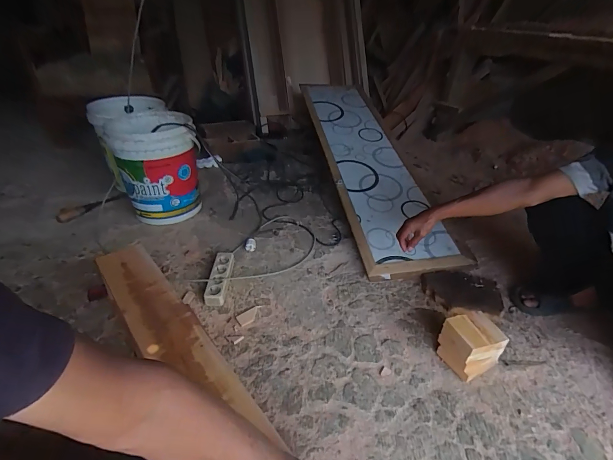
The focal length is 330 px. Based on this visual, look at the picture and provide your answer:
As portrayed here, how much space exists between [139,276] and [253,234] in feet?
1.771

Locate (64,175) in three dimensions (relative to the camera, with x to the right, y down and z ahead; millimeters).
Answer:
(-1316, -297, 1791)

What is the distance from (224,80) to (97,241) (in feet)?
4.569

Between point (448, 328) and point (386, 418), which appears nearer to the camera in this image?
point (386, 418)

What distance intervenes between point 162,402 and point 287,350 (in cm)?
57.7

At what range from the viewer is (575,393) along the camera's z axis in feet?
2.646

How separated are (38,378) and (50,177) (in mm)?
2003

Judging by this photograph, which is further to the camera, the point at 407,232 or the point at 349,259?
the point at 349,259

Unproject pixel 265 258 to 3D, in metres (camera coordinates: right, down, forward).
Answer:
(-0.143, 0.102, 1.158)

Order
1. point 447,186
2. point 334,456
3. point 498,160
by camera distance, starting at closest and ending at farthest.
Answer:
point 334,456, point 447,186, point 498,160

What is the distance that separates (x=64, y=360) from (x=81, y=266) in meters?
1.001

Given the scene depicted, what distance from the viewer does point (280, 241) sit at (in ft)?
4.087

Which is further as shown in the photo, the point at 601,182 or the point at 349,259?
the point at 349,259

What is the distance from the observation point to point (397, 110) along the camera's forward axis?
7.401ft

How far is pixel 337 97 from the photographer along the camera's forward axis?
1886 millimetres

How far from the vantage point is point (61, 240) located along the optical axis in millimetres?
1203

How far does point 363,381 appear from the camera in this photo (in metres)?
0.806

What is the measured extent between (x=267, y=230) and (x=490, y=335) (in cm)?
81.0

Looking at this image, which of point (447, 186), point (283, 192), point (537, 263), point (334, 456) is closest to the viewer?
point (334, 456)

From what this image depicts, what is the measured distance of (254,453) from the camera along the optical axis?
0.374 metres

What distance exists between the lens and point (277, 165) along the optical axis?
69.78 inches

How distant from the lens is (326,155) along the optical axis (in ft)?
5.273

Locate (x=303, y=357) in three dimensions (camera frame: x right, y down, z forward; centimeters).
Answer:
(-0.7, 33.2, 85.8)
